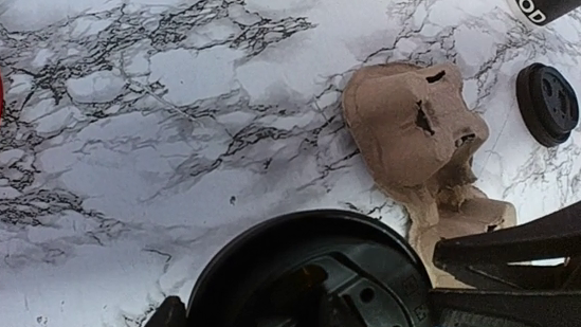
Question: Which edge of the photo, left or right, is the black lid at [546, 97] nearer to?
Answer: Right.

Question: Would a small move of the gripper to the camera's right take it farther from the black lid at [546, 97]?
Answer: No.

